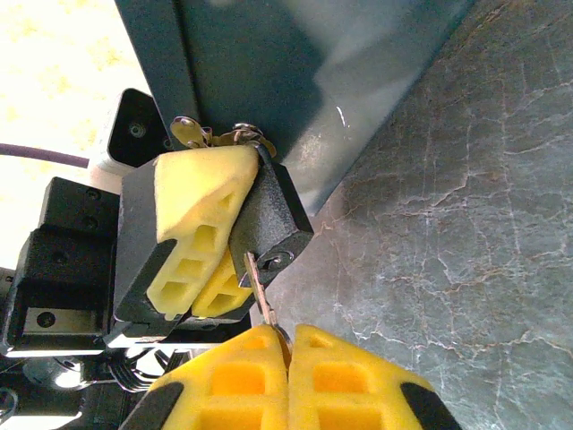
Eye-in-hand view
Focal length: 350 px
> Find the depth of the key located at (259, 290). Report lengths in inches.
Roughly 4.0 in
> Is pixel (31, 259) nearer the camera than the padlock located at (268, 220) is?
No
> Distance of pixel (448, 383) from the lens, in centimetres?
Roughly 12.3 cm
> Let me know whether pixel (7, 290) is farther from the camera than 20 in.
No
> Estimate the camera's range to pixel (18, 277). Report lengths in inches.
Roughly 5.0 in
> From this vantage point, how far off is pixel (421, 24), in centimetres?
Roughly 7.2 cm
